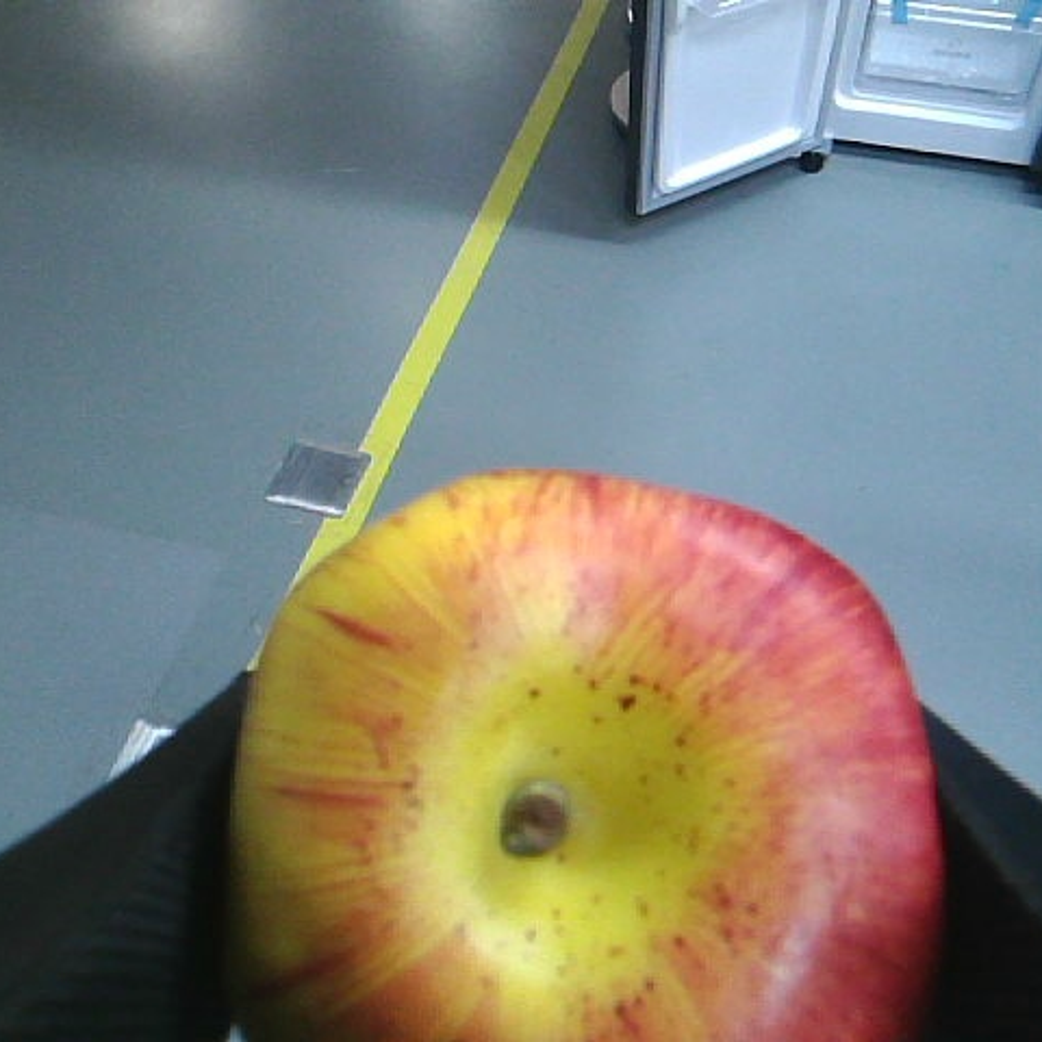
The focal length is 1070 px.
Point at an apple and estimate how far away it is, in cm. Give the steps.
Pixel: (585, 776)
Edge pixels: (239, 756), (928, 756)
Size in pixels = 928 - 239 = 689 px
Real size ≈ 6.2 cm
Distance = focal length * real size / size in pixels = 1070 * 6.2 / 689 = 9.6 cm
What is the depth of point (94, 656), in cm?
135.8
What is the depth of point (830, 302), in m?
1.74
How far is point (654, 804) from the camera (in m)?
0.10
